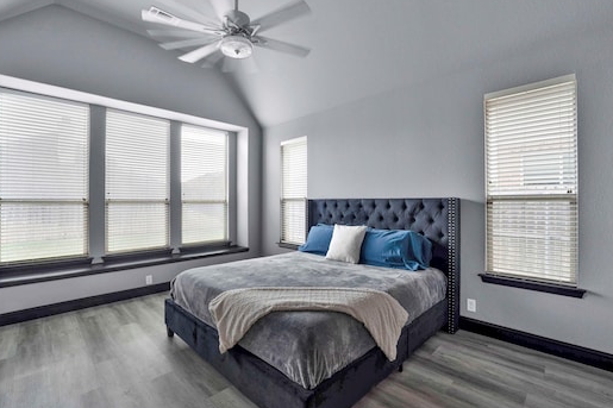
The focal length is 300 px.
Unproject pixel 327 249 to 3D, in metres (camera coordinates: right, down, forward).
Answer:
(0.26, 0.56, 3.69)

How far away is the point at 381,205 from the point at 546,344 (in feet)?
6.63

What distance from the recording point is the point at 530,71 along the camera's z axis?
2740 mm

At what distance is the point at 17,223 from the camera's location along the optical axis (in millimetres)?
3543

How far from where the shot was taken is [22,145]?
3.56m

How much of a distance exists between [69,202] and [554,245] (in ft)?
17.4

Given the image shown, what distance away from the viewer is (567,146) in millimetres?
2552

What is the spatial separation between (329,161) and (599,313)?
10.6 feet

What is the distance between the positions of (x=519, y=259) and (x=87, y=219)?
5007 millimetres

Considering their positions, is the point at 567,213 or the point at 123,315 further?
the point at 123,315

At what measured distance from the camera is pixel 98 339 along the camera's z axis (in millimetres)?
2825

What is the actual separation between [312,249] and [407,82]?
7.33ft

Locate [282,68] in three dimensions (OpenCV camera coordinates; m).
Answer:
(-0.32, -1.79, 4.13)

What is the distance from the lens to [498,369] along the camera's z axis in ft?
7.56

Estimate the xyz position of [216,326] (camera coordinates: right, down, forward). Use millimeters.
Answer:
(-640, 869, 2114)

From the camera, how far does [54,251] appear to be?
377 cm

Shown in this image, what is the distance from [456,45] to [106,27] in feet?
13.3

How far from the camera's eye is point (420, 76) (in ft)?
11.0

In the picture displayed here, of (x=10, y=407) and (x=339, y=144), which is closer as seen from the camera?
(x=10, y=407)

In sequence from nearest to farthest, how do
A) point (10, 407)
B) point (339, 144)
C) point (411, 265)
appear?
point (10, 407), point (411, 265), point (339, 144)

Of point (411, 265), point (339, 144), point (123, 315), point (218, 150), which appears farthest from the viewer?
point (218, 150)

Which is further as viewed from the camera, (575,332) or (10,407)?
(575,332)

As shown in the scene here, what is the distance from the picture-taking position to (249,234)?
5.39m
